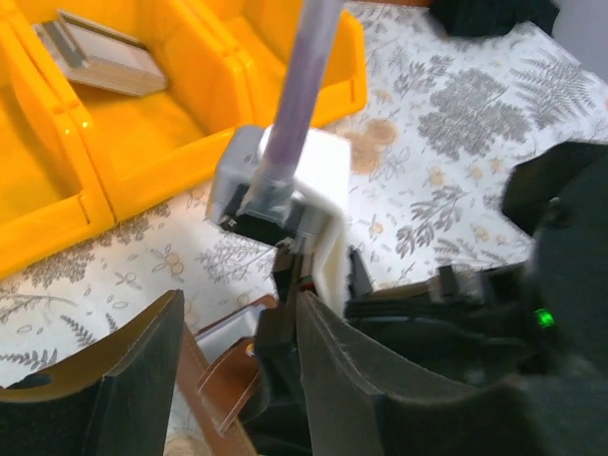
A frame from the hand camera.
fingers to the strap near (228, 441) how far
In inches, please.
Looks like 5in.

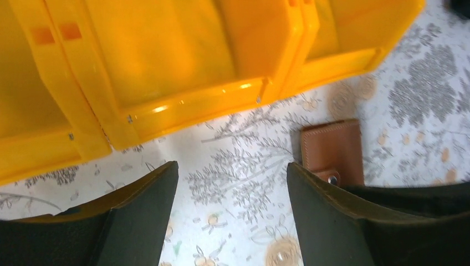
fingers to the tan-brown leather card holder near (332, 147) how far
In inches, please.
Looks like 5in.

